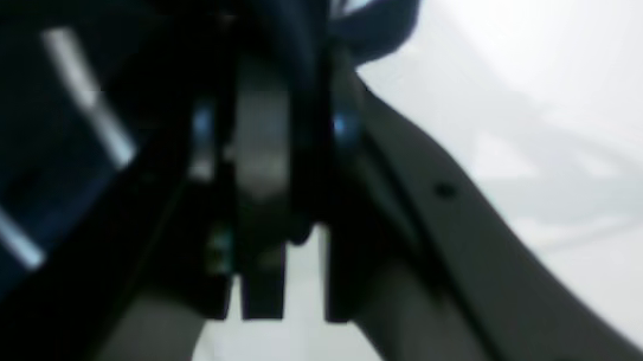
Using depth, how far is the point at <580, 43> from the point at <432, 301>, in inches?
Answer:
3.9 in.
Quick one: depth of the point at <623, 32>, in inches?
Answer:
5.8 in.
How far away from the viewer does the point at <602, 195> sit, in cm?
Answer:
17.6 cm.
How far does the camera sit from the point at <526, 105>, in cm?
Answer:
15.5 cm.
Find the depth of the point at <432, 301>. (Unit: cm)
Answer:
7.2 cm.
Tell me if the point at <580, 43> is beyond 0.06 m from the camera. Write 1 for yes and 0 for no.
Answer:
1
